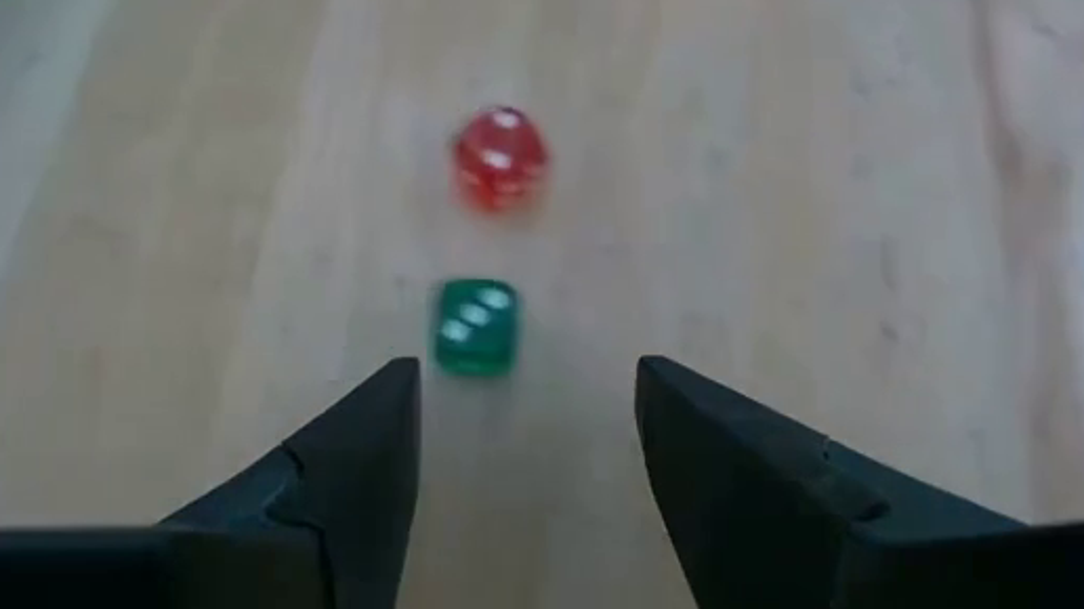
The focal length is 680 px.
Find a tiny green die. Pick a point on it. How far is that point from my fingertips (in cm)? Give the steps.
Where the fingertips would meet: at (528, 381), depth ≈ 11.0 cm
Tiny green die: at (475, 328), depth ≈ 11.1 cm
Ahead = object depth - fingertip depth = 11.1 - 11.0 = 0.1 cm
Right of the fingertips ≈ -0.8 cm
Down from the fingertips ≈ -0.8 cm
Total distance = √(ahead² + right² + down²) = √(0.1² + (-0.8)² + (-0.8)²) = 1.1 cm
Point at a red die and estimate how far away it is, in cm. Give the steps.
Location: (498, 145)
Opposite edges: (464, 193), (534, 123)
Size in pixels = √((534 - 464)² + (193 - 123)²) = 99 px
Real size ≈ 1.8 cm
Depth = focal length × real size / size in pixels = 680 × 1.8 / 99 = 12.4 cm
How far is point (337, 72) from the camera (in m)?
0.134
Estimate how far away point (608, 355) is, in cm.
11.4
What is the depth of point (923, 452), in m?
0.110
